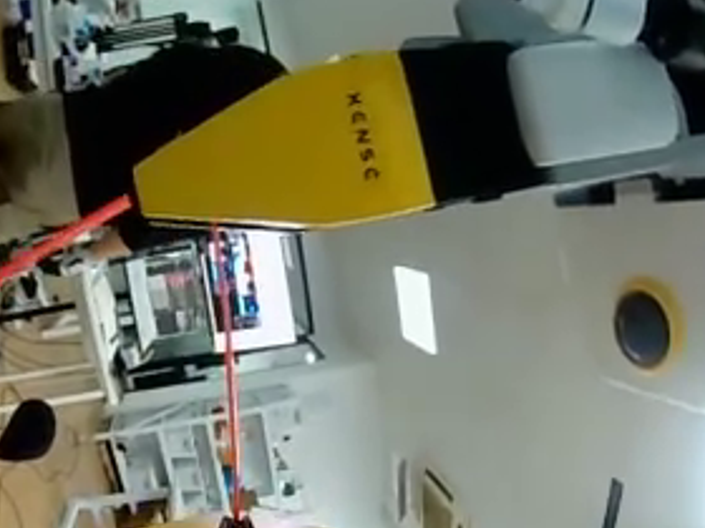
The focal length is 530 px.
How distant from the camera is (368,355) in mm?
5080

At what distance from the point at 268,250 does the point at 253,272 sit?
0.375ft

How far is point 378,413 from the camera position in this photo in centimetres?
497.8

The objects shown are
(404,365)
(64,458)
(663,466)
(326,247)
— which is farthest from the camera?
(326,247)

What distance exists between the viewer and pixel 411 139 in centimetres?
8.3

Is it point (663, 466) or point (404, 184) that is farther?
point (663, 466)

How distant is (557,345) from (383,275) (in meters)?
2.186

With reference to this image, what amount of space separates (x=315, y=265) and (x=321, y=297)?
14.79 inches

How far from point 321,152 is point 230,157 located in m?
0.015

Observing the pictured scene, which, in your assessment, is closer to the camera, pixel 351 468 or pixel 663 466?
pixel 663 466

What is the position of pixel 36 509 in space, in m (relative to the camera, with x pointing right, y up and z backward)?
(-1.627, -1.324, -2.236)

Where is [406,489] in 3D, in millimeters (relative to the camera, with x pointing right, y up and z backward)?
(545, -1966, -4407)

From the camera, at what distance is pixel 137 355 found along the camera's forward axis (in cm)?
204.5

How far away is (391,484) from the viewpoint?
471.9cm

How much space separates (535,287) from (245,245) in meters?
1.389

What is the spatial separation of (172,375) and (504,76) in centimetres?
614.7

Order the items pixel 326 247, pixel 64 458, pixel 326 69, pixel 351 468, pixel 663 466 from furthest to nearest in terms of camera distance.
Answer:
pixel 326 247 → pixel 351 468 → pixel 64 458 → pixel 663 466 → pixel 326 69

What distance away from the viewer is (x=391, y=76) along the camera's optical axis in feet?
0.267

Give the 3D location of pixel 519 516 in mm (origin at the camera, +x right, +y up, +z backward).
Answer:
(1038, -1422, -2738)

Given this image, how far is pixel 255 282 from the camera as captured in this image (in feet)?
7.207

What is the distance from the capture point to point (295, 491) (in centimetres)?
467.9

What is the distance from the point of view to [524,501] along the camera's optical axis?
8.799 feet

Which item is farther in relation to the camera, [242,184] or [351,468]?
[351,468]
